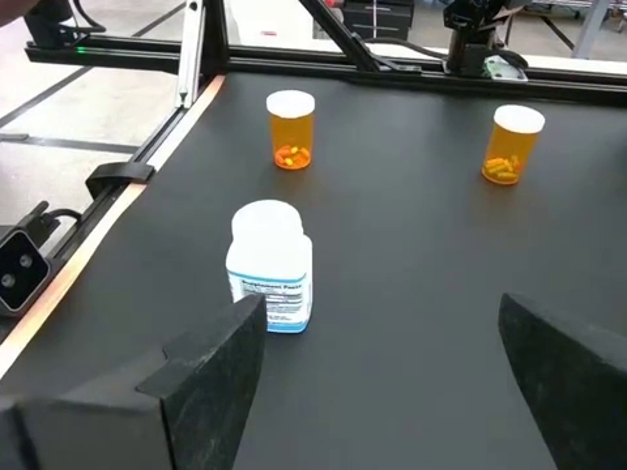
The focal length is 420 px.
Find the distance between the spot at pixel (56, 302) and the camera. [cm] 31.0 centimeters.
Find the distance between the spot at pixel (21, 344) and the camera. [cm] 28.5 centimeters.
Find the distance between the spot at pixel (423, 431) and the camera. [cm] 23.8 centimeters.
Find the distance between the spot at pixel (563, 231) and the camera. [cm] 36.3 centimeters.
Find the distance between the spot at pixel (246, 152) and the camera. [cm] 45.8 centimeters.
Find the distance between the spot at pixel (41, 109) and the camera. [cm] 228.0 centimeters.
